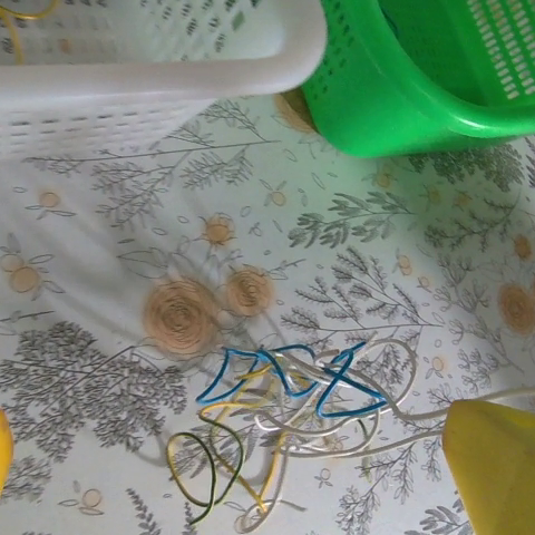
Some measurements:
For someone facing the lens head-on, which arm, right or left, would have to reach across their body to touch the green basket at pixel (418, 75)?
right

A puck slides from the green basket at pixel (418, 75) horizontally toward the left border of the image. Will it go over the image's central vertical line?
yes

